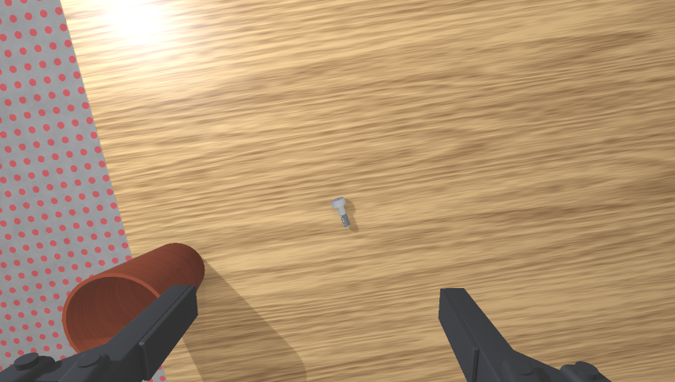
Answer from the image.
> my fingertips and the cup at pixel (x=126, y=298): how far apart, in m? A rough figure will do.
0.31 meters
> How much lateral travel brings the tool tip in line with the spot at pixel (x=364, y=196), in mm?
right: 32 millimeters
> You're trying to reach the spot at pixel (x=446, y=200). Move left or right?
right
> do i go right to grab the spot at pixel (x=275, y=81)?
no
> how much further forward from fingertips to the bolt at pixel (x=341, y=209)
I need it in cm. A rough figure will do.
25 centimeters
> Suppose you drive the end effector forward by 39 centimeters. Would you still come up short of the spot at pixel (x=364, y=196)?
no
